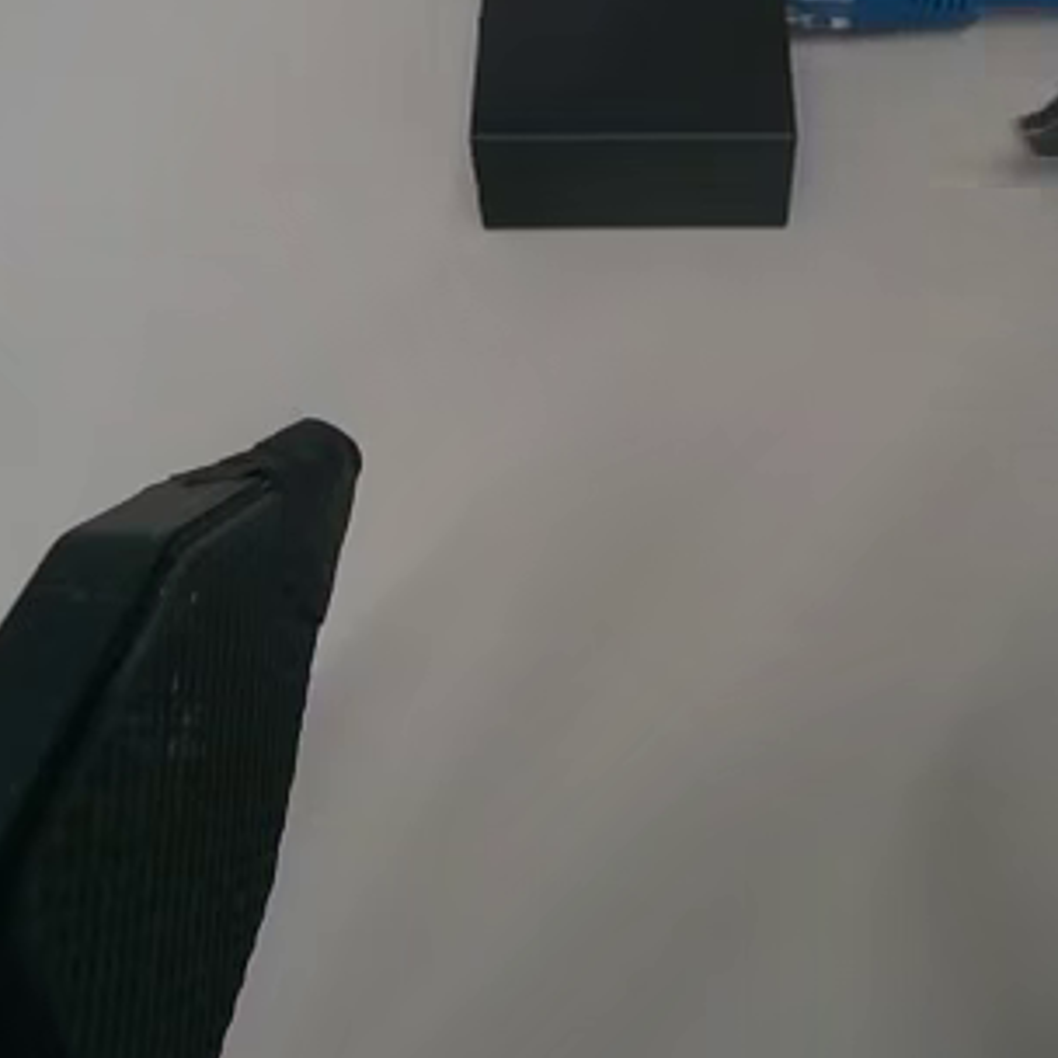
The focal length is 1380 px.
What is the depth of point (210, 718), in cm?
7.5
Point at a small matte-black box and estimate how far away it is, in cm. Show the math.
Location: (631, 60)
Opposite edges: (478, 53), (788, 53)
Span in the image = 788 − 478 = 310 px
True span ≈ 4.3 cm
Distance from the camera = focal length × true span ÷ span in the image = 1380 × 4.3 ÷ 310 = 19.1 cm
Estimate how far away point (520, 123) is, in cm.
18.5
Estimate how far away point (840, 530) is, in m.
0.172
